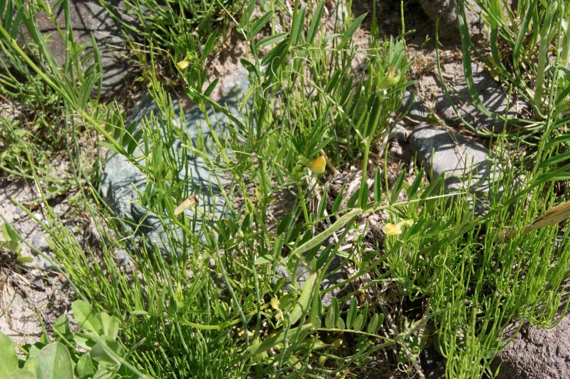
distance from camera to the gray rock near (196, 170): 25 inches
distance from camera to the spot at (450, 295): 20 inches
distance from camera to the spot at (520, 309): 20 inches
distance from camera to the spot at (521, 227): 20 inches
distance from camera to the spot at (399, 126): 25 inches
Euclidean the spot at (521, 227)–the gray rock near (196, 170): 10 inches
